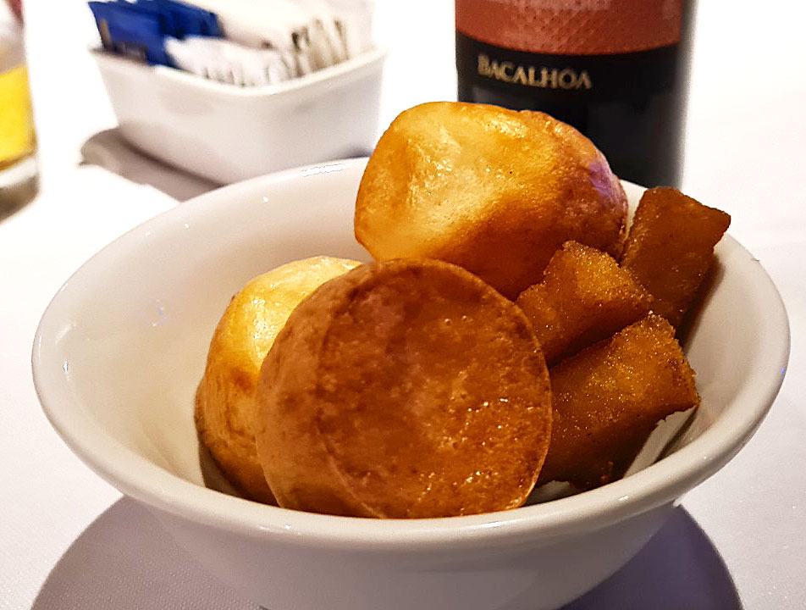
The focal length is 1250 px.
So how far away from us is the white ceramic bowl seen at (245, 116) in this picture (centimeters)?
42.0 cm
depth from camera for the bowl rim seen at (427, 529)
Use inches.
8.7 in
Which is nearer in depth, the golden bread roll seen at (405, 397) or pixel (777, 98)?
The golden bread roll seen at (405, 397)
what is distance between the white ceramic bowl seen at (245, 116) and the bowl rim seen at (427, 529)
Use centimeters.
23.1 cm
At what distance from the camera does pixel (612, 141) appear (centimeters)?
37.1 cm
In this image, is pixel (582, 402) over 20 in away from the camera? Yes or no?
No
